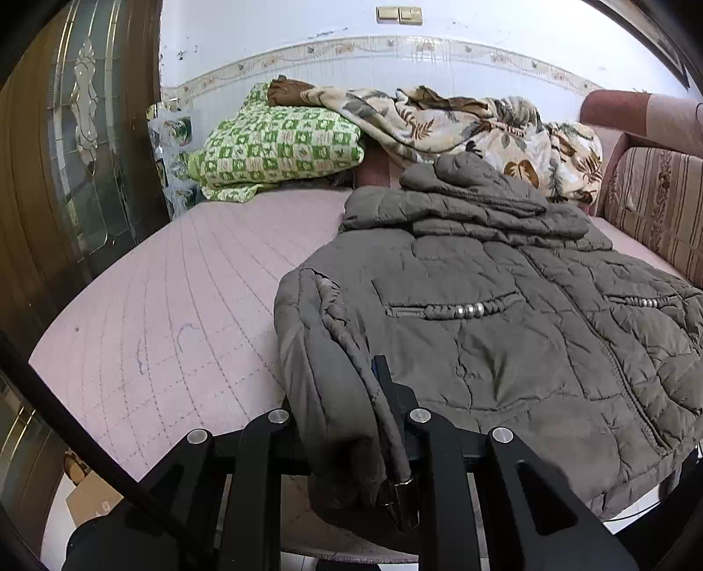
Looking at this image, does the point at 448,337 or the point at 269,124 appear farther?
the point at 269,124

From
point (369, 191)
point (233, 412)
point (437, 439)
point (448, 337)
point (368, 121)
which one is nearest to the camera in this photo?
point (437, 439)

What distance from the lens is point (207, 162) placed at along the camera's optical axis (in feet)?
2.10

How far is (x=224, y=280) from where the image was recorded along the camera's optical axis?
0.33m

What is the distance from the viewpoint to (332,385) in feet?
0.27

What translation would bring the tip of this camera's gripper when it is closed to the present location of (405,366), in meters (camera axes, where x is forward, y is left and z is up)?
(0.037, -0.036, -0.012)

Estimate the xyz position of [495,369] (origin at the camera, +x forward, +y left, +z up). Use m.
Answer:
(0.155, -0.096, -0.050)

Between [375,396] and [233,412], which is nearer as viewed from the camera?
[375,396]

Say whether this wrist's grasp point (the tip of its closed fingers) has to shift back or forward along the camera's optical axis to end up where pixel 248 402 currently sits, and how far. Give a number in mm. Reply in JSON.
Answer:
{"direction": "forward", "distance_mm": 41}

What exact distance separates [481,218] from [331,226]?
256 mm

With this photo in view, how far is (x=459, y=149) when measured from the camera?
2.021ft

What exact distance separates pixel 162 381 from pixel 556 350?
31.4cm

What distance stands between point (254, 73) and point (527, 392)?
4.074 ft

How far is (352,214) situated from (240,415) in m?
0.30

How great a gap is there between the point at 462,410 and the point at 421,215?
0.27 meters

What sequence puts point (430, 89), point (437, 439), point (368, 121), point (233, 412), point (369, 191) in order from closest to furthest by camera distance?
1. point (437, 439)
2. point (233, 412)
3. point (369, 191)
4. point (368, 121)
5. point (430, 89)

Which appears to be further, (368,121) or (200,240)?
(368,121)

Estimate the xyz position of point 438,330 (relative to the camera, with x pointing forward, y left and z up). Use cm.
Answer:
(19.2, -6.5, -2.7)

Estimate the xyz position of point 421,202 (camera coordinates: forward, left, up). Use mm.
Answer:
(345, -97, 123)

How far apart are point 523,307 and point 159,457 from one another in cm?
30.6

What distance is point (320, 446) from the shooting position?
0.07 meters

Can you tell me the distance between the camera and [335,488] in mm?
64

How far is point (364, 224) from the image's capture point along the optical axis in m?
0.36

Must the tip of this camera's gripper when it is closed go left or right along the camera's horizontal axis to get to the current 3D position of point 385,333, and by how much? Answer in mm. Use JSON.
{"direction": "right", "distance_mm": 25}

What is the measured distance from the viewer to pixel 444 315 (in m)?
0.20

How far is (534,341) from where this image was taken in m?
0.17

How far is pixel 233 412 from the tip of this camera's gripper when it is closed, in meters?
0.10
